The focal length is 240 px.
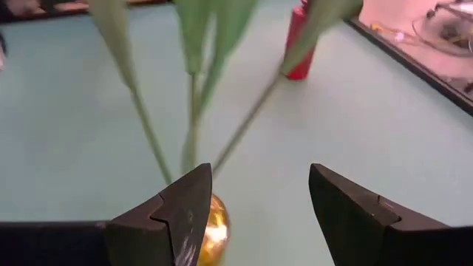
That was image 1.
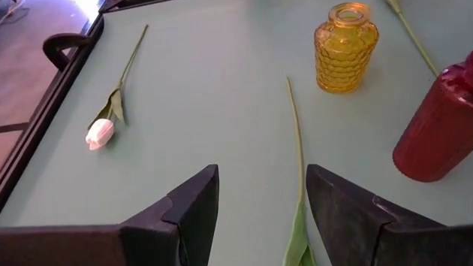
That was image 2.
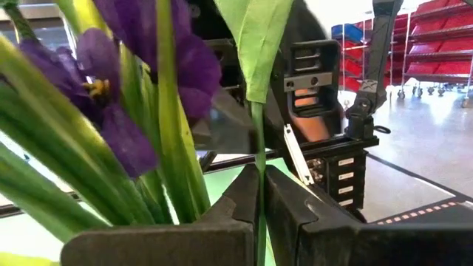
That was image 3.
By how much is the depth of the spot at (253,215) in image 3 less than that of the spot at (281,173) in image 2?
219 mm
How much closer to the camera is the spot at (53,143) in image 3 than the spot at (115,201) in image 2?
218 mm
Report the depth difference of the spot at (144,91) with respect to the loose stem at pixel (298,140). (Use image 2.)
111 mm
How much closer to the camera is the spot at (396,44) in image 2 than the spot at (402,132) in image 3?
2658 mm
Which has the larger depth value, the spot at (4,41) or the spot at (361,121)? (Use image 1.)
the spot at (4,41)
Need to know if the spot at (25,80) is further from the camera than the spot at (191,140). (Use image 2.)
yep
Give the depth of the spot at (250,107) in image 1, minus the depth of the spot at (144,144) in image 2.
54 mm
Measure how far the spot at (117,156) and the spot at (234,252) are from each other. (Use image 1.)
207 mm
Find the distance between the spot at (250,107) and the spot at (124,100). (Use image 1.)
211 mm
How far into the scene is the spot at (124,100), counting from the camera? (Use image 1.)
396 mm
